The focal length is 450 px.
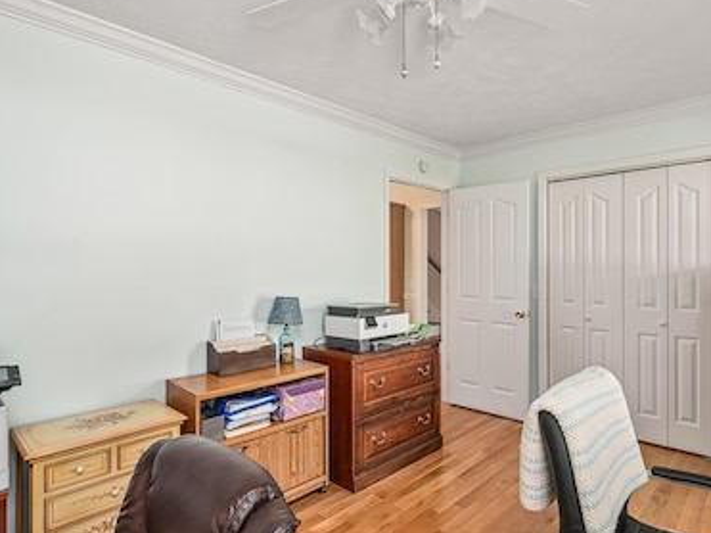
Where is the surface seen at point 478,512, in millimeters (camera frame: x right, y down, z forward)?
(681, 1317, 2361)

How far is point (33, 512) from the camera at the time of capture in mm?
1950

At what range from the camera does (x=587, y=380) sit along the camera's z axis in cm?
138

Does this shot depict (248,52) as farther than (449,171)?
No

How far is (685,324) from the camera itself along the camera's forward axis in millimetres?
2737

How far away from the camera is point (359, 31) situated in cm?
216

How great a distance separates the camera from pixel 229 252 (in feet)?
9.33

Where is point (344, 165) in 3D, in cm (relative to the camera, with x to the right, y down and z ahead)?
(-4, -75, 339)

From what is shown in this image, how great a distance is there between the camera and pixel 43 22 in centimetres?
226

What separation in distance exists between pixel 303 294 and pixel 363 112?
4.51 feet

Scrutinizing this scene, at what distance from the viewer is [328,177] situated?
330 centimetres

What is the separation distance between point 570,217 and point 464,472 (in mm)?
2076

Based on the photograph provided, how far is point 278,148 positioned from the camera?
3051 mm

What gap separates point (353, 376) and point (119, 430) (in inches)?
45.5

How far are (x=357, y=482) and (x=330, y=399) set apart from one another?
501 millimetres

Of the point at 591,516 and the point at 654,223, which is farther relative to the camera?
the point at 654,223

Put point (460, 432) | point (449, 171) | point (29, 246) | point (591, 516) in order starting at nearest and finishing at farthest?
point (591, 516), point (29, 246), point (460, 432), point (449, 171)

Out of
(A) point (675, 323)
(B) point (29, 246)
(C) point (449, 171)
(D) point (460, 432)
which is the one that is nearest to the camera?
(B) point (29, 246)

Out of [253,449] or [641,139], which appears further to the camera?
[641,139]

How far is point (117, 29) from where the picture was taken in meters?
2.39

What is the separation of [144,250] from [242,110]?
996mm

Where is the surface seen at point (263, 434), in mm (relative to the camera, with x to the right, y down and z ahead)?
(-434, 867, 2504)

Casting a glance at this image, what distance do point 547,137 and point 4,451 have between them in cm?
366
